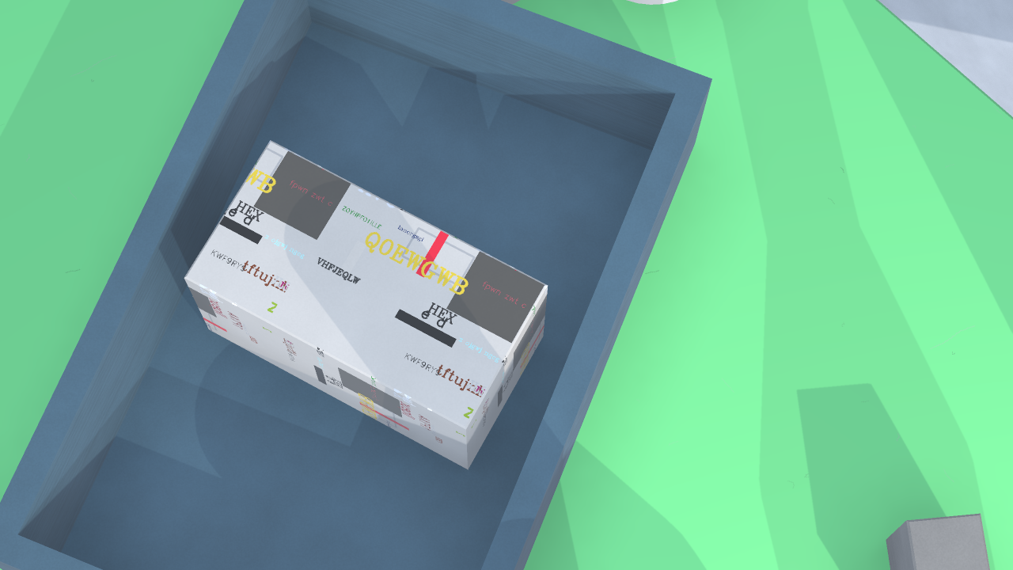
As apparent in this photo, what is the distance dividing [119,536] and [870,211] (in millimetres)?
366

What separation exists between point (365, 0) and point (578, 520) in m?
0.249

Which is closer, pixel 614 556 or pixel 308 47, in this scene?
pixel 614 556

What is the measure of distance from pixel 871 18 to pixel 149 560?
0.416 m

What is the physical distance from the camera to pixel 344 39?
940 mm

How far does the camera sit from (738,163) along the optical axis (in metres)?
0.927

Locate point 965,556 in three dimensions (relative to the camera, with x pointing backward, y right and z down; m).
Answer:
(-0.826, 0.189, 0.112)

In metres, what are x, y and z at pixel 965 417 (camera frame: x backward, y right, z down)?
(-0.891, 0.204, 0.059)

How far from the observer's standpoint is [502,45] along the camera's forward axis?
881 mm

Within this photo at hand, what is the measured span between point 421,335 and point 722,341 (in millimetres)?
156

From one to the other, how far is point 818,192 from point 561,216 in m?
0.119

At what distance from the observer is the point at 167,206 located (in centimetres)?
83.9

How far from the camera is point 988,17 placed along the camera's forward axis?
5.021 feet

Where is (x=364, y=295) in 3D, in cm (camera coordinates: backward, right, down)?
(-82.1, -5.8, 0.4)

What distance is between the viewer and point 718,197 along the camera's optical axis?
3.023 ft

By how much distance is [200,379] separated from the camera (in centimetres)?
89.1

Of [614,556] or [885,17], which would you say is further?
[885,17]

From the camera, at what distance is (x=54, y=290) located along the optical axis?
35.65 inches

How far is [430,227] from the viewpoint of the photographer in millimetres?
830

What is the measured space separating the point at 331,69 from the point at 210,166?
0.096m
